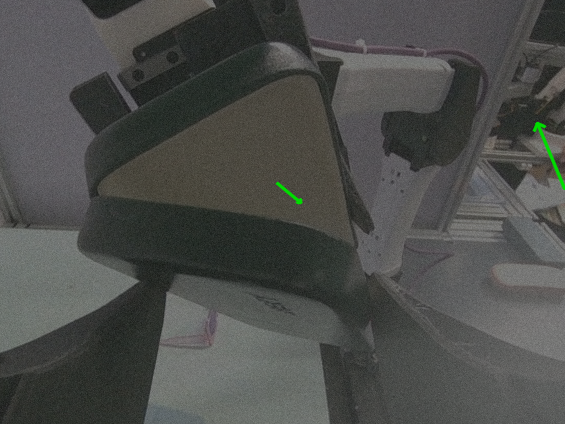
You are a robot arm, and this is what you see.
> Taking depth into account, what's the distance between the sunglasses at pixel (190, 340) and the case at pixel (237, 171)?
63.0 centimeters
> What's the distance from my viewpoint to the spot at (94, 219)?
9.3 centimeters
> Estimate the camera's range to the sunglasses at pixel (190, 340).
67.4 centimeters
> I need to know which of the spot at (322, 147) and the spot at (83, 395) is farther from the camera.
the spot at (322, 147)
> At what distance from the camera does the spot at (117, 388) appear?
9.4 centimeters
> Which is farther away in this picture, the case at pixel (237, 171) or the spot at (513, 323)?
the spot at (513, 323)
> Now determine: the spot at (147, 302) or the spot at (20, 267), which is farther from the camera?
the spot at (20, 267)
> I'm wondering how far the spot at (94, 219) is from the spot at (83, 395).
3.8 centimeters
